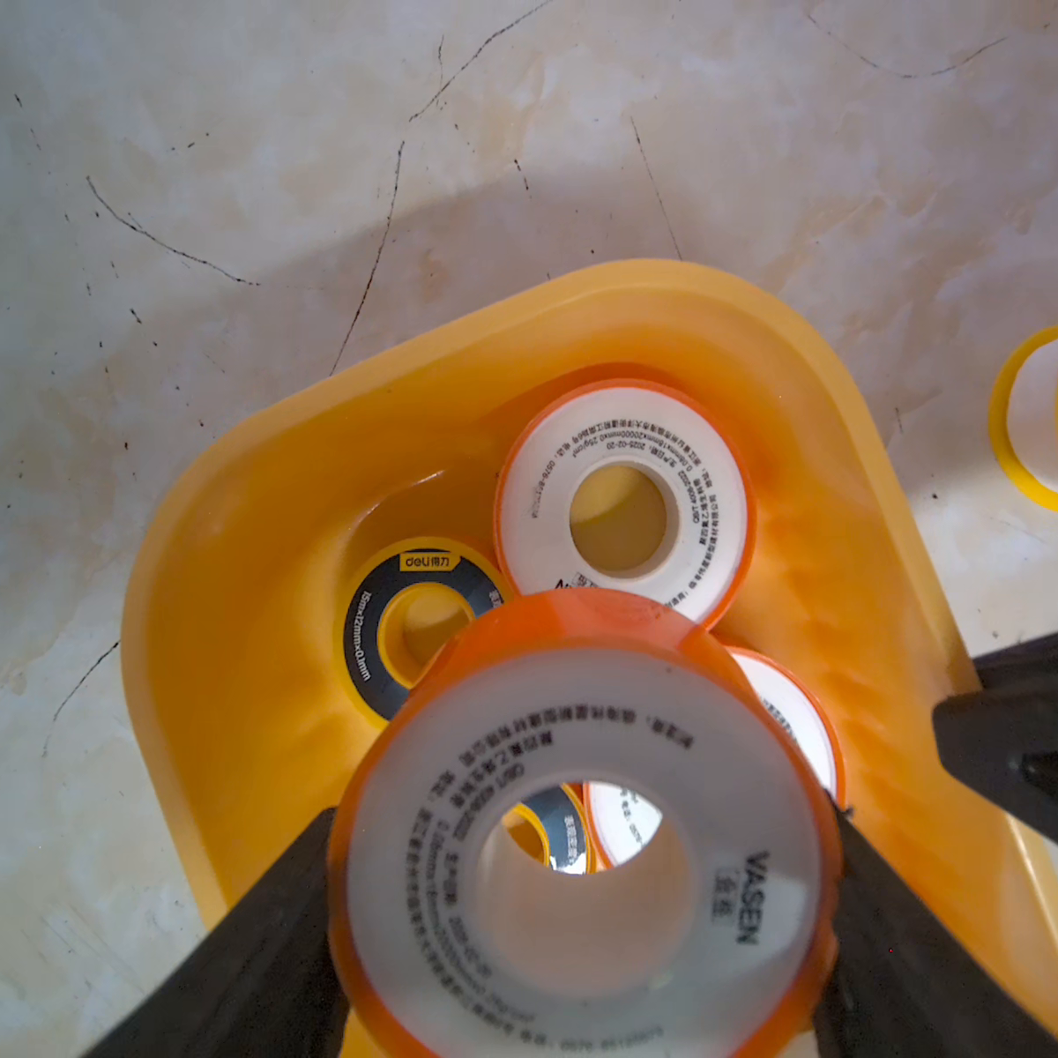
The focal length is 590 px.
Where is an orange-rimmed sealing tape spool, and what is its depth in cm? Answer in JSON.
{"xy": [577, 685], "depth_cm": 7.8}
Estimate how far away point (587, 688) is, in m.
0.078
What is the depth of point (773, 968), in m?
0.082
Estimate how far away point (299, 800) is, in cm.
14.2
